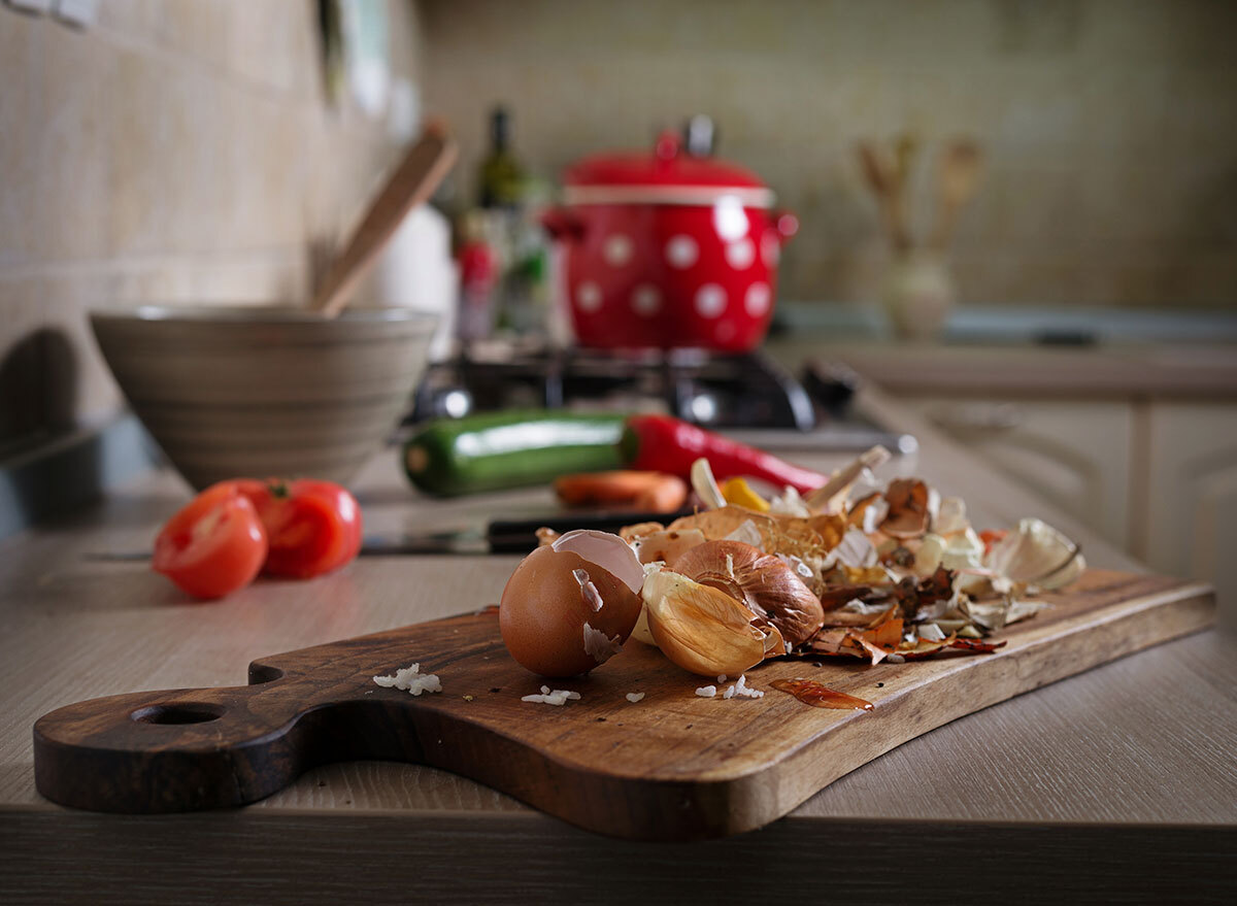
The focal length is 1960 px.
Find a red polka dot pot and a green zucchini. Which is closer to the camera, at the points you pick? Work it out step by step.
Red polka dot pot: at (669, 250), depth ≈ 182.8 cm
Green zucchini: at (509, 449), depth ≈ 128.6 cm
Depths: 128.6 < 182.8
Answer: green zucchini
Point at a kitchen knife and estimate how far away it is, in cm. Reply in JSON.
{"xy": [470, 538], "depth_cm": 113.4}
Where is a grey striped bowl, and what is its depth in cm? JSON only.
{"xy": [264, 386], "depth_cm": 116.5}
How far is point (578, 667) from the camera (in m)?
0.85
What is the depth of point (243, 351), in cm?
115.5
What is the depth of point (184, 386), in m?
1.16
